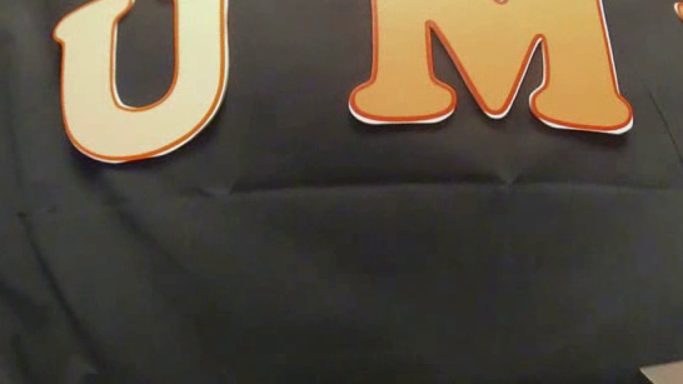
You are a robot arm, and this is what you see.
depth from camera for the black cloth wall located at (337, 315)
49.8 centimeters
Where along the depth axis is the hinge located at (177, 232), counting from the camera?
No hinge in view, so I can't say.
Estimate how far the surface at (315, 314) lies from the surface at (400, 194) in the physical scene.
20.5 centimeters
